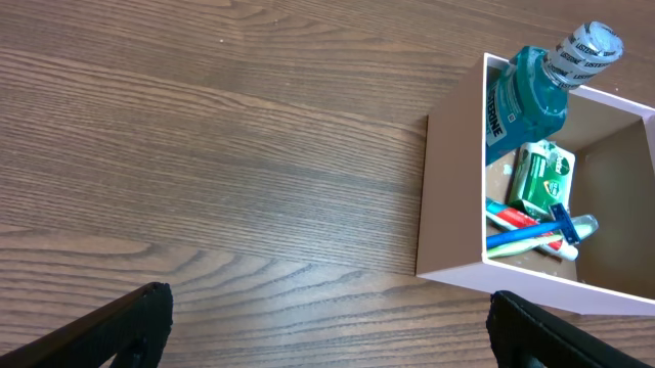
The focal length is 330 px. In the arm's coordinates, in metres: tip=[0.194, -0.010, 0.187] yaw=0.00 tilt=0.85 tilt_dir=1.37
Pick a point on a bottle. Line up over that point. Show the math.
Bottle: pixel (544, 72)
Where the gripper would land: (273, 308)
Gap right in the picture: about 0.174 m
Gap up in the picture: about 0.161 m
Picture right, in the arm's axes = (cos(yaw), sin(yaw)) = (cos(0.00), sin(0.00)) = (1.000, 0.000)
Picture up, in the arm's axes = (-sin(yaw), cos(yaw)) = (0.000, 1.000)
Move = gap right * picture right + gap up * picture up = 0.174 * (1.000, 0.000) + 0.161 * (0.000, 1.000) = (0.174, 0.161) m
New position = tip + move = (0.194, -0.010) + (0.174, 0.161) = (0.368, 0.151) m
Length of the move = sqrt(0.174^2 + 0.161^2) = 0.237 m
Lined up to begin with (within 0.02 m)? 0.237 >= 0.02, so no
